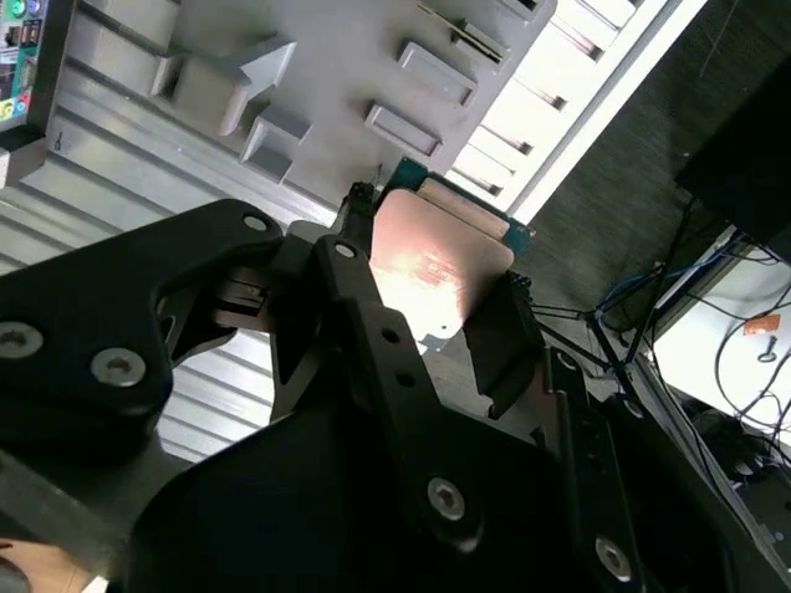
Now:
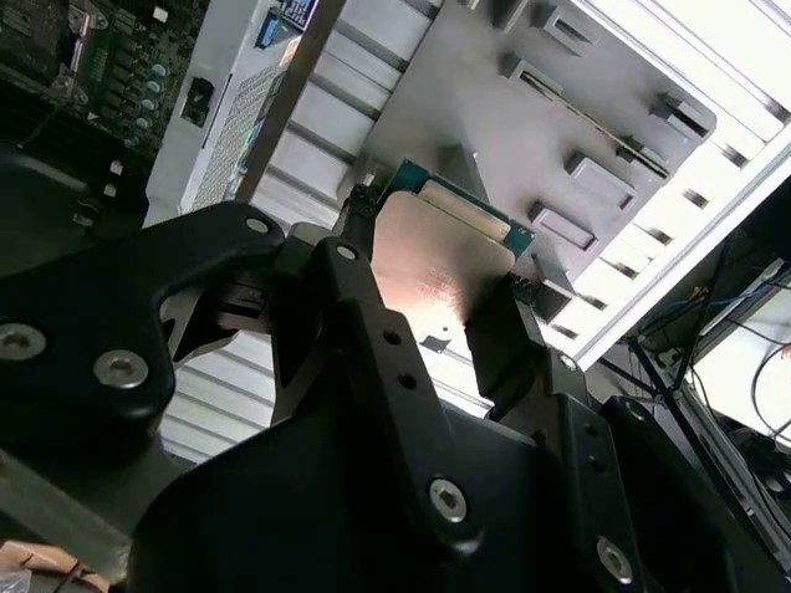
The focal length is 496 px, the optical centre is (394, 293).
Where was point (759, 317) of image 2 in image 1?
[719, 291]
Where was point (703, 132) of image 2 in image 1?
[533, 6]
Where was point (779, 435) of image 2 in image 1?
[744, 416]
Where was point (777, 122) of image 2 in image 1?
[629, 5]
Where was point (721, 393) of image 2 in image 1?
[685, 373]
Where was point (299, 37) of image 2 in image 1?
out of view
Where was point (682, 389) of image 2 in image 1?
[640, 365]
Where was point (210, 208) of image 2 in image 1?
on the gripper
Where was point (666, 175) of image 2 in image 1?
[500, 60]
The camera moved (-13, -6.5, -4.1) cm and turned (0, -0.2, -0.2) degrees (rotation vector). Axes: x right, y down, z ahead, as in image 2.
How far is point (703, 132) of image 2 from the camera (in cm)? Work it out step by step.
In image 1: (533, 6)
Lens distortion: small
Corrected for the turn = (533, 6) rotated by (0, 0.2, 0.2) degrees = (536, 6)
Shift in x = 536 - 703 = -167 px
Pixels from centre = 536 - 394 = 142 px
Depth = (focal length × move right - pixels from centre × move ahead) / shift = (496 × (-13) - 142 × (-4.1)) / (-167) = (-6448 - (-582.2)) / (-167) = -5865.8 / (-167) = 35.1 cm
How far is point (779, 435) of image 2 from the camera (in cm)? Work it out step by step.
In image 1: (744, 416)
Lens distortion: small
Corrected for the turn = (744, 416) rotated by (0, 0.2, 0.2) degrees = (746, 418)
Shift in x = 746 - 779 = -33 px
Pixels from centre = 746 - 394 = 352 px
Depth = (focal length × move right - pixels from centre × move ahead) / shift = (496 × (-13) - 352 × (-4.1)) / (-33) = (-6448 - (-1443.2)) / (-33) = -5004.8 / (-33) = 151.7 cm
